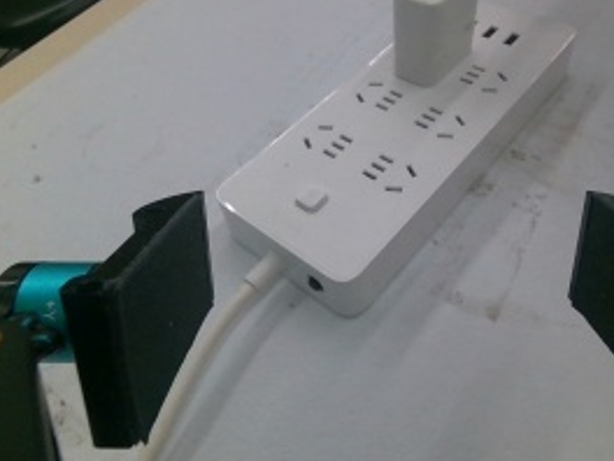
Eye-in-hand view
the spot at 429,280-the spot at 187,334 closer to camera - the spot at 187,334
depth at the spot at 182,3 - 42 centimeters
the spot at 487,224 or the spot at 231,5 in front - the spot at 487,224
the strip at 401,157 camera range - 24 centimeters
depth at the spot at 145,154 - 31 centimeters
